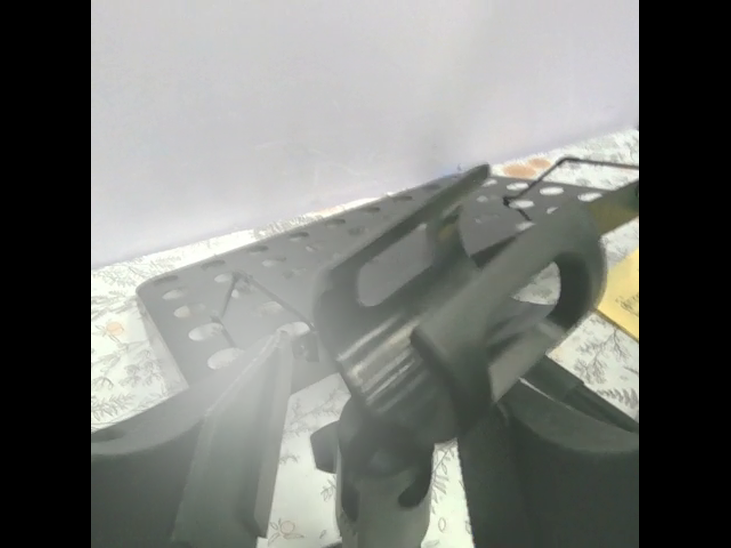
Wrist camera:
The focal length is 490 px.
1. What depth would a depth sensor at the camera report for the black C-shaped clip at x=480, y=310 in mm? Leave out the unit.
85
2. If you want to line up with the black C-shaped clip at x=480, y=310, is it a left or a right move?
right
